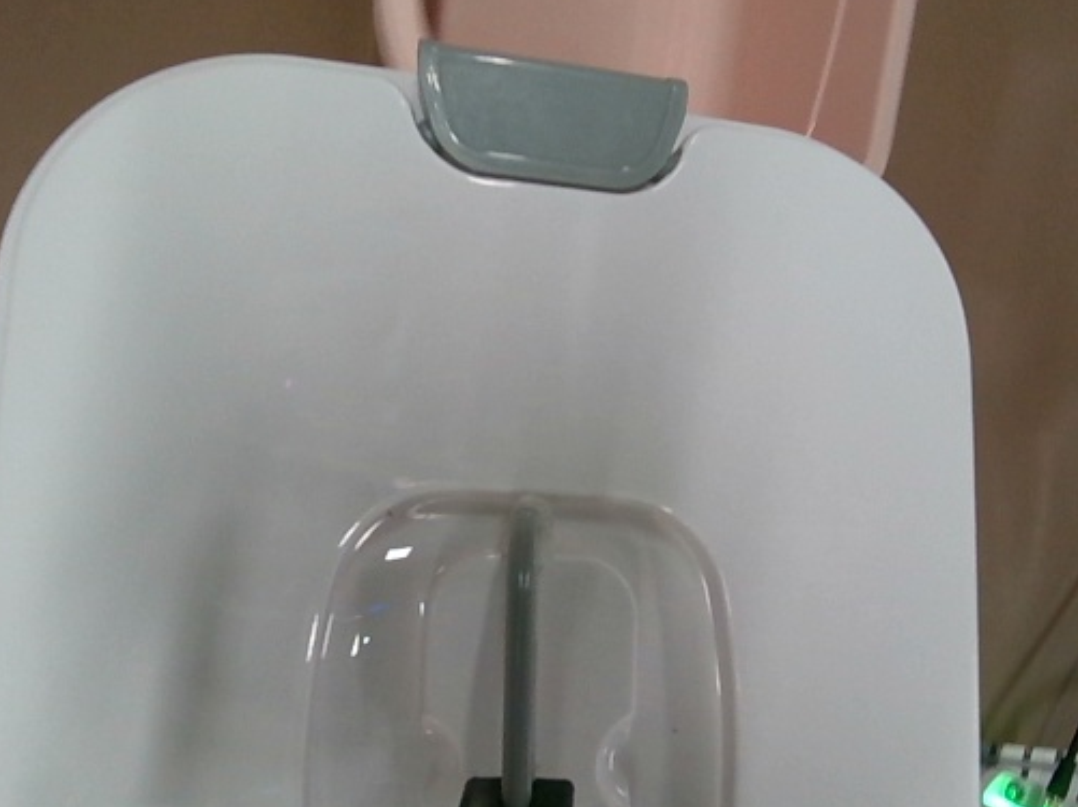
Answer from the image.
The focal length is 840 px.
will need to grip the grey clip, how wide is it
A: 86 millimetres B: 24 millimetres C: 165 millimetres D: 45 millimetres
B
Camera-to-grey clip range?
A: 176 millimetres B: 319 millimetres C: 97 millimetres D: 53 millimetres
A
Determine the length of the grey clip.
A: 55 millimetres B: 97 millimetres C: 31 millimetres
A
